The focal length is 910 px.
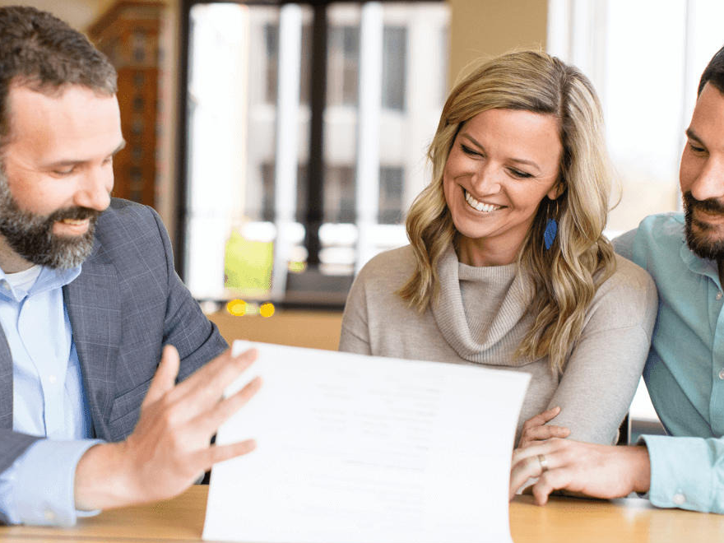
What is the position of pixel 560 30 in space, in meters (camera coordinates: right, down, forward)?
(1.43, -1.73, 6.53)

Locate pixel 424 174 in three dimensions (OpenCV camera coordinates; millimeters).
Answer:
(150, -231, 2165)

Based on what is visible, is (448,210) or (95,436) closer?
(95,436)

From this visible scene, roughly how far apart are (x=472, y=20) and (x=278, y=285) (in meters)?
2.43

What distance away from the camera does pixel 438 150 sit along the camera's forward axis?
183 centimetres

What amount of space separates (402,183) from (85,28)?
2648 millimetres

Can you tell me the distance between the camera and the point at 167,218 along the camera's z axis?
707 centimetres

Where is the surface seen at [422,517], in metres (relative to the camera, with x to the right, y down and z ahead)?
(0.07, 0.29, 1.08)

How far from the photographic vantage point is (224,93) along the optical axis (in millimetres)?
7084

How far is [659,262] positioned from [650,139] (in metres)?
5.01

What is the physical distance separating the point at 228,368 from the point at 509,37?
5.78m

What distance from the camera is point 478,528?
108 centimetres

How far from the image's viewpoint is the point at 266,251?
702 centimetres

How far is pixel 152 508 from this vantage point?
1197 mm

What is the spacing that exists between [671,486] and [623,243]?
0.74 m

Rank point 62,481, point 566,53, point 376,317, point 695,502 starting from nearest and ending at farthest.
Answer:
point 62,481 → point 695,502 → point 376,317 → point 566,53

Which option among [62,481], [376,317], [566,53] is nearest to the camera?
[62,481]

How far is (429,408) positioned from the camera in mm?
1097

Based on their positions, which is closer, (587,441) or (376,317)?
(587,441)

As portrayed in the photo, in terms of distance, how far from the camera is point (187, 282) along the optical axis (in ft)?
23.2

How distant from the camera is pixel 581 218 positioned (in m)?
1.72

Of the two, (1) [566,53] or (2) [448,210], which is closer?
(2) [448,210]

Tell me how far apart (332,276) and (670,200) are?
8.07 ft
